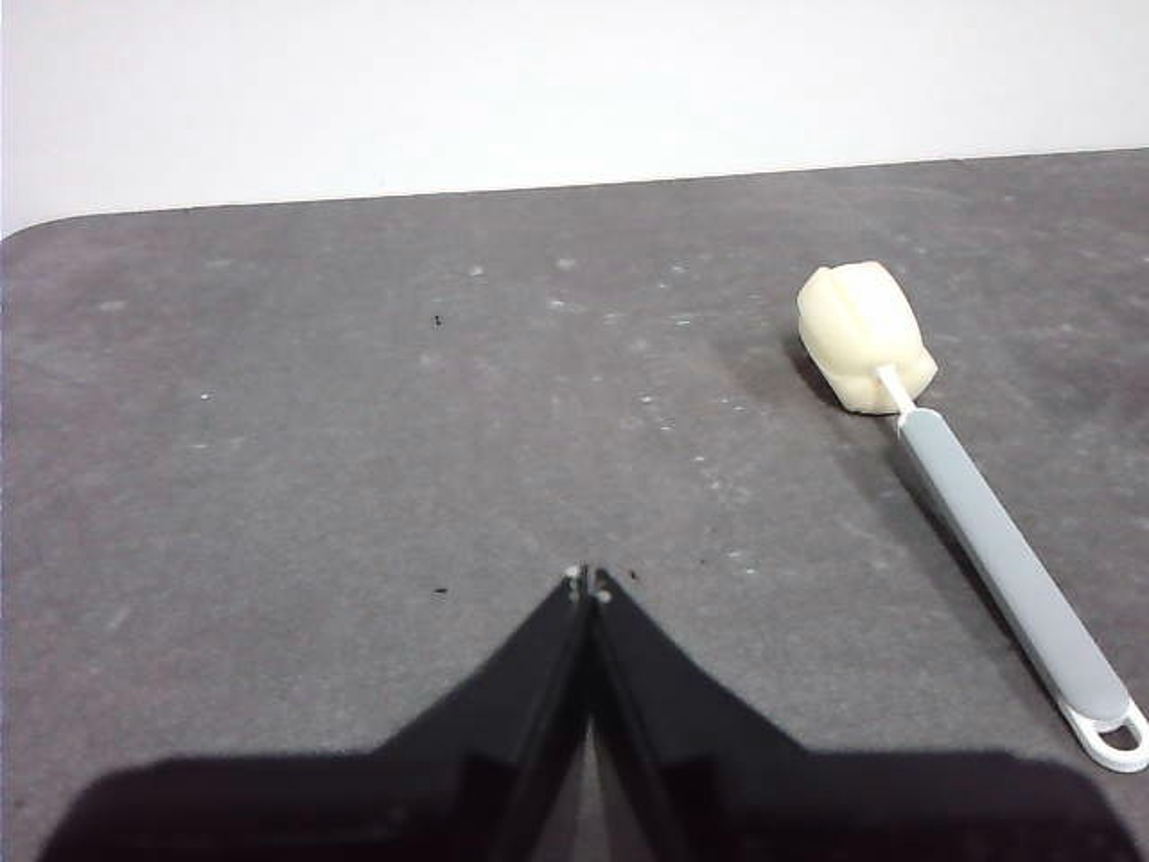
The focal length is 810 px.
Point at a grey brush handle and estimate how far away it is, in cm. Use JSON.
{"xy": [1083, 681], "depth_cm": 24.9}
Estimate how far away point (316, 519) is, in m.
0.343
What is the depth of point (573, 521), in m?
0.339
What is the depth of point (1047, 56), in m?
0.760
